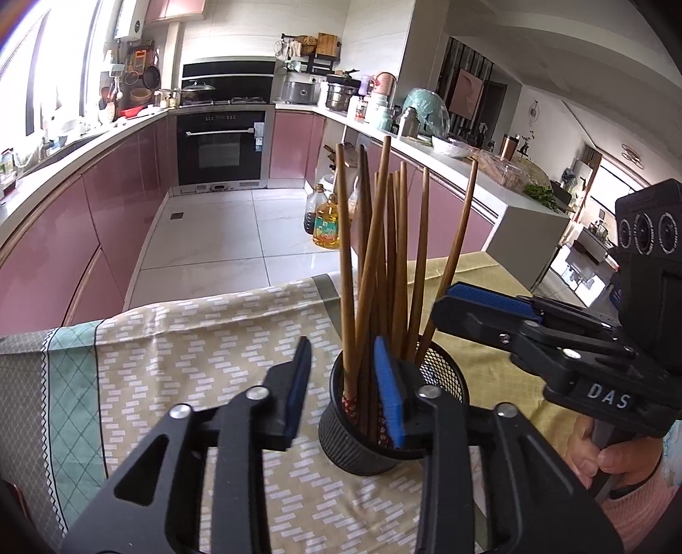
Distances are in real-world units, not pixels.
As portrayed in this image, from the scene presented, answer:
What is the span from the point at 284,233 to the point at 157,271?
86.6 cm

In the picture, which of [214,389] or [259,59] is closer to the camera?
[214,389]

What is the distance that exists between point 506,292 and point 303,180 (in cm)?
222.6

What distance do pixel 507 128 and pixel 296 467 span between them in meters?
5.099

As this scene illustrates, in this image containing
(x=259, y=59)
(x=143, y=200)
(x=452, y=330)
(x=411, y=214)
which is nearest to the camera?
(x=452, y=330)

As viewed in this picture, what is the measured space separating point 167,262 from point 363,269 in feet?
5.067

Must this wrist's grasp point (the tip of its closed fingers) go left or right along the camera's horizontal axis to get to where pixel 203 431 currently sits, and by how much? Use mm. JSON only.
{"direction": "left", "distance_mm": 42}

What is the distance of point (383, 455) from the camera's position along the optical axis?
0.357 ft

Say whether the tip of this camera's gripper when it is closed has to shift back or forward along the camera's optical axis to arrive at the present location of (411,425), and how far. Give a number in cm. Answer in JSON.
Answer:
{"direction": "back", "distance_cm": 6.7}

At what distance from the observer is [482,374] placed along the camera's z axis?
26.5cm

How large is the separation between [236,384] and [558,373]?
0.770ft

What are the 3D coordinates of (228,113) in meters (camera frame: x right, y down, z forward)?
(-0.898, -1.283, 1.638)

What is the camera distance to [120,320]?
203mm

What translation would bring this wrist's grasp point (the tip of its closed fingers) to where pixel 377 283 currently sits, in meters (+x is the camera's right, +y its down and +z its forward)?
(0.020, -0.030, 0.023)

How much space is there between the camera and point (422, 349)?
166mm

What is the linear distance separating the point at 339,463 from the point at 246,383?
0.354 feet

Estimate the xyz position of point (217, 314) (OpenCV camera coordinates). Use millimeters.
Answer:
(-130, 40, 249)

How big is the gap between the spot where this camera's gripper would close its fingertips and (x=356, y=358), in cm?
1.6

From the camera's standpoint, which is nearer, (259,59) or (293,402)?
(293,402)

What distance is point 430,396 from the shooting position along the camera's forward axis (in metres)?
0.071

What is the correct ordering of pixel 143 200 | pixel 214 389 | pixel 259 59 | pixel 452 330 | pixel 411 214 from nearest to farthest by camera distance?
pixel 452 330 → pixel 214 389 → pixel 411 214 → pixel 143 200 → pixel 259 59

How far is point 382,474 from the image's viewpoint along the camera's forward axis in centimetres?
17.1

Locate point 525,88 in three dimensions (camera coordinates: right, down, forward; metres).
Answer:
(3.179, -3.269, 2.806)

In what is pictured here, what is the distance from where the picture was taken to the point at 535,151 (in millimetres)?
3489

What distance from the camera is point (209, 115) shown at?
1.583 m

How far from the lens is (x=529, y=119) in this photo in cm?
314.9

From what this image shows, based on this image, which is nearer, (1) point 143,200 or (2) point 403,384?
(2) point 403,384
